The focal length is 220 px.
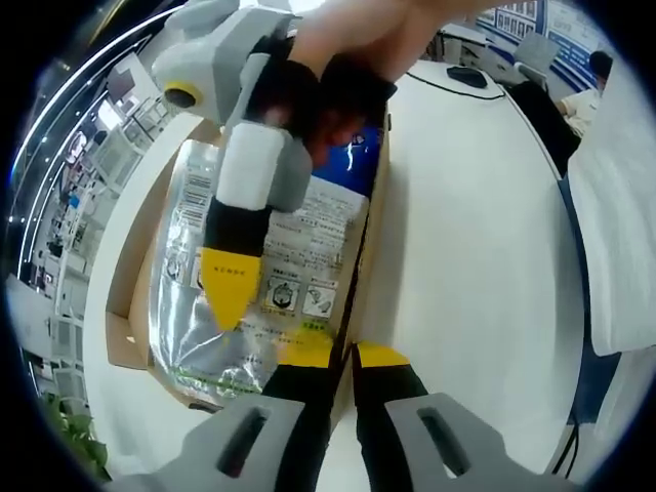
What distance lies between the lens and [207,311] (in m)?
0.09

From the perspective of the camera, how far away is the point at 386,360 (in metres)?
0.09

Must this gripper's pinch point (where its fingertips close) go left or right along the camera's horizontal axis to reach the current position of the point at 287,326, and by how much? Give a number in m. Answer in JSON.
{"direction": "left", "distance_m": 0.027}

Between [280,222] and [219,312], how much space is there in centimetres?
5.8

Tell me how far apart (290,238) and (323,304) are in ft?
0.14

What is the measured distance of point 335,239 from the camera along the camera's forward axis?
0.13 m

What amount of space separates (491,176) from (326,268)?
9.54 inches

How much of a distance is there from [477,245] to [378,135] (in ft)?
0.48

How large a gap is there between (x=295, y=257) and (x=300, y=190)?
0.04m

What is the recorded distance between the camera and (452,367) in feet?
0.49

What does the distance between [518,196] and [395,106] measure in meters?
0.24

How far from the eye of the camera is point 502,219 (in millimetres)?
192

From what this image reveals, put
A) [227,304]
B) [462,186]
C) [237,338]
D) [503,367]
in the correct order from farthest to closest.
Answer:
[462,186] > [503,367] > [237,338] > [227,304]

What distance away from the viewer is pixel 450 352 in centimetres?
15.5

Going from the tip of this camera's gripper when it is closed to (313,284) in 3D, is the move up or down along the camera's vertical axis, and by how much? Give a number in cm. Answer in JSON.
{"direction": "up", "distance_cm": 3.0}

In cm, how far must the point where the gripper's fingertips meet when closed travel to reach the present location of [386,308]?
7.2

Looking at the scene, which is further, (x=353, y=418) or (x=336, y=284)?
(x=353, y=418)

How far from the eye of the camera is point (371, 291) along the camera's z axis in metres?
0.19

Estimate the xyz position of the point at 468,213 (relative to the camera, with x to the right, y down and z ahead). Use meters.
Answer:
(0.137, -0.037, 0.203)

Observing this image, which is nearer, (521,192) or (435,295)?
(435,295)

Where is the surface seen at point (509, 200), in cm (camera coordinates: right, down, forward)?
(20.4, -5.8, 19.9)

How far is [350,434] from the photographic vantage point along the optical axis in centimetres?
13.9

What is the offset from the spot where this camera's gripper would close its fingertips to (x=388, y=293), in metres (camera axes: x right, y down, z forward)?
(0.045, -0.010, 0.062)

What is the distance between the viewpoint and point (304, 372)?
76 mm

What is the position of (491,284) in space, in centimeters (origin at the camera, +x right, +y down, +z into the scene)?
(14.4, 3.5, 17.0)

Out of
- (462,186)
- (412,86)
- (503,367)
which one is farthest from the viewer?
(412,86)

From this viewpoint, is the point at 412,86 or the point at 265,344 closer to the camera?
the point at 265,344
